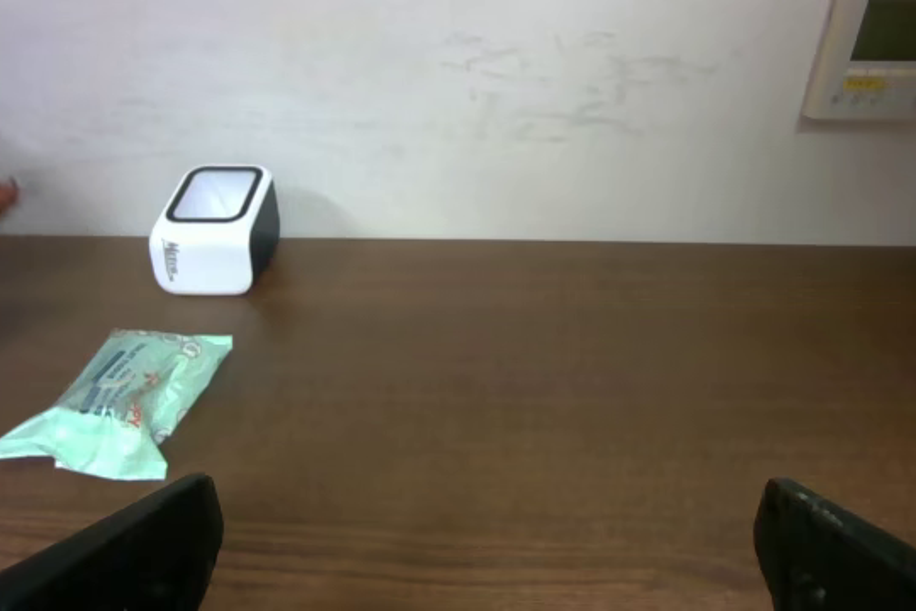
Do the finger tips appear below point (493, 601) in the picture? no
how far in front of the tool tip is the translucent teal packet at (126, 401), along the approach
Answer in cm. approximately 19.0cm
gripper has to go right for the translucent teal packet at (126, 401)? no
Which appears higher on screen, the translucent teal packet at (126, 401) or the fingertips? the translucent teal packet at (126, 401)
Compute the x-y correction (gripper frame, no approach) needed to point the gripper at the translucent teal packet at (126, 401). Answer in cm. left: 20.8cm, down: 11.1cm
